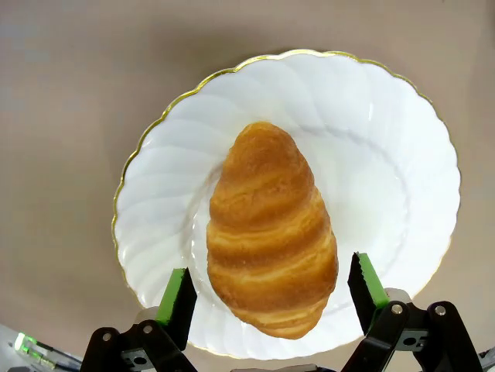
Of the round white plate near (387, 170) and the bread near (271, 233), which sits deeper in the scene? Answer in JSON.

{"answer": "round white plate"}

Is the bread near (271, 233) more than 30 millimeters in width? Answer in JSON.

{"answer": true}

